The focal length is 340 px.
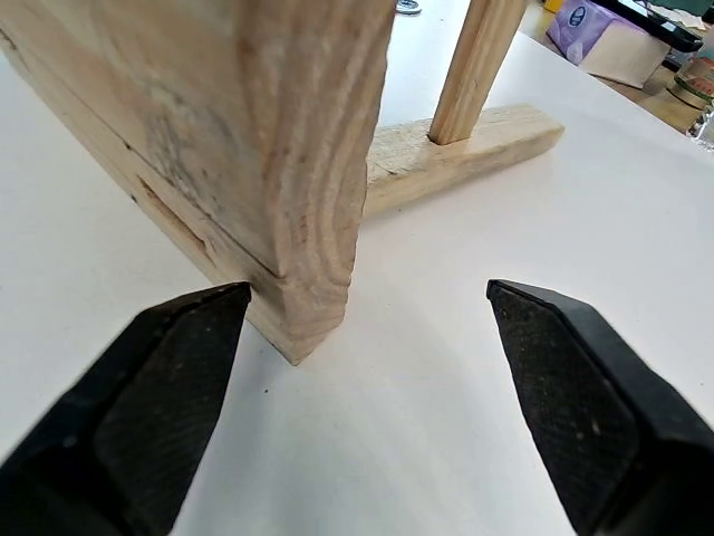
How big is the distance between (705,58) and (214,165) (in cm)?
61.6

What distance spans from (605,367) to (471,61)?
14.8 centimetres

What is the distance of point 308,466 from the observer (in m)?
0.105

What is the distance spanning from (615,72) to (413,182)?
16.65 inches

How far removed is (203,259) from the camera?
0.395ft

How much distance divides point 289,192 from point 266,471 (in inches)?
3.31

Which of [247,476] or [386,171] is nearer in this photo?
[247,476]

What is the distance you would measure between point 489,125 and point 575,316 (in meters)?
0.179

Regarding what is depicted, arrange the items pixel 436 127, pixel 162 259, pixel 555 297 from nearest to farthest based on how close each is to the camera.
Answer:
pixel 555 297 → pixel 162 259 → pixel 436 127

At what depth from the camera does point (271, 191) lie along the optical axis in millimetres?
65

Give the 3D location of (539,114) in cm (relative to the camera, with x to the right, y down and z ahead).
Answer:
(12.4, -11.6, 23.9)

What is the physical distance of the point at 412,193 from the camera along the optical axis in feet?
0.576

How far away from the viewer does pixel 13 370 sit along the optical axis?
0.103 metres

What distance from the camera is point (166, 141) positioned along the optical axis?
0.259ft

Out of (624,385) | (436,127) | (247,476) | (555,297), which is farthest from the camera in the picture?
(436,127)

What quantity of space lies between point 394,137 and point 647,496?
17.2 cm

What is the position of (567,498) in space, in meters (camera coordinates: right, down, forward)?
(0.039, 0.042, 0.065)

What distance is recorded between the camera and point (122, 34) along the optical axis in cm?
6.6

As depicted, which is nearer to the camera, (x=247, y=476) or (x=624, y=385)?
(x=624, y=385)

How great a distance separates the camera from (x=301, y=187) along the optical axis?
0.223 ft

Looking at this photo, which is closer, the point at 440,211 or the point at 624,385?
the point at 624,385

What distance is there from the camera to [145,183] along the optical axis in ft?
0.374

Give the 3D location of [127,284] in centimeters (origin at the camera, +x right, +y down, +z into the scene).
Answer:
(-8.8, 0.2, 12.6)
